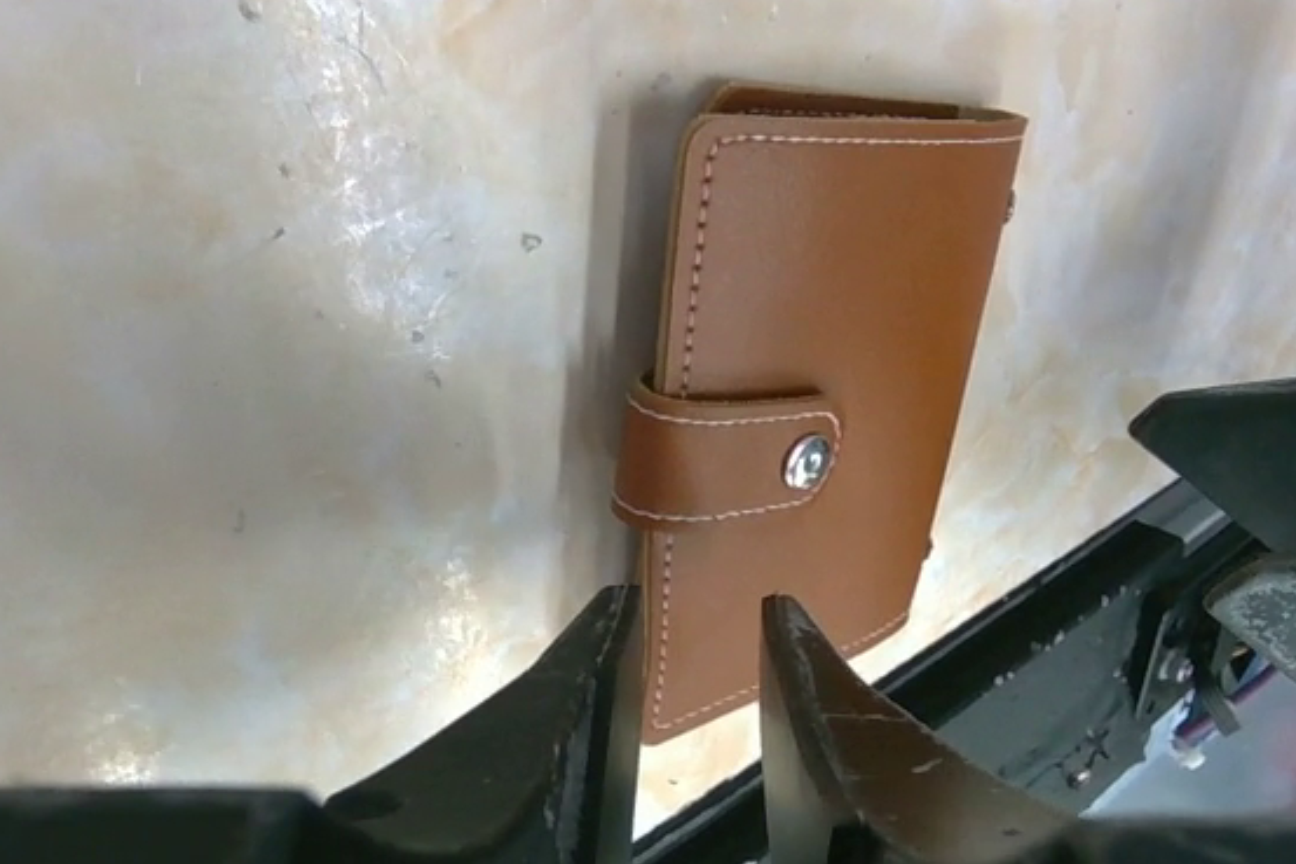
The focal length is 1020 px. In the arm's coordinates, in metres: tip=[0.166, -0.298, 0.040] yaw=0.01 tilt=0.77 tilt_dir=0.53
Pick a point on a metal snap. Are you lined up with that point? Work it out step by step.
Metal snap: at (812, 453)
Spot straight below the gripper: (584, 542)
Gap right in the image ~ 0.032 m
Gap up in the image ~ 0.015 m
Image right, in the arm's axes = (cos(yaw), sin(yaw)) = (cos(0.01), sin(0.01)) = (1.000, 0.010)
Image up, in the arm's axes = (-sin(yaw), cos(yaw)) = (-0.010, 1.000)
Move = gap right * image right + gap up * image up = 0.032 * (1.000, 0.010) + 0.015 * (-0.010, 1.000) = (0.032, 0.015) m
Goal = tip + move = (0.166, -0.298) + (0.032, 0.015) = (0.198, -0.283) m
Distance to move = sqrt(0.032**2 + 0.015**2) = 0.035 m
Lined up (within 0.02 m)? 0.035 >= 0.02, so no
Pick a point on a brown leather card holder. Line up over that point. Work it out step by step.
Brown leather card holder: at (847, 195)
Spot straight below the gripper: (584, 542)
Gap right in the image ~ 0.039 m
Gap up in the image ~ 0.055 m
Image right, in the arm's axes = (cos(yaw), sin(yaw)) = (cos(0.01), sin(0.01)) = (1.000, 0.010)
Image up, in the arm's axes = (-sin(yaw), cos(yaw)) = (-0.010, 1.000)
Move = gap right * image right + gap up * image up = 0.039 * (1.000, 0.010) + 0.055 * (-0.010, 1.000) = (0.038, 0.055) m
Goal = tip + move = (0.166, -0.298) + (0.038, 0.055) = (0.204, -0.243) m
Distance to move = sqrt(0.038**2 + 0.055**2) = 0.067 m
Already lined up (within 0.02 m)? 0.067 >= 0.02, so no
